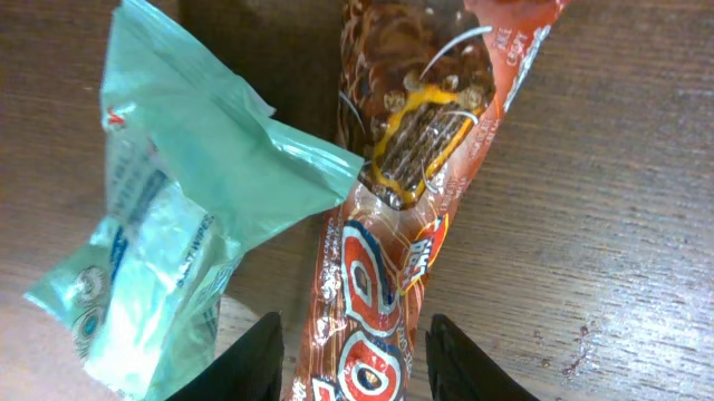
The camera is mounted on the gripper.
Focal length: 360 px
Sorting the green-white packet at (219, 174) and the red snack bar by pixel row counted from the top, largest first, which ends up first in the list: the red snack bar or the green-white packet at (219, 174)?
the green-white packet
Would swinging the camera right bring the green-white packet at (219, 174) closer to the middle of the image?
no
If you slide a card upward over the picture from the bottom, which of the red snack bar or the green-white packet at (219, 174) disappears sooner?
the green-white packet
If I put my fingers on the right side of the red snack bar, from the camera's view, are they between the red snack bar and the green-white packet at (219, 174)?
no
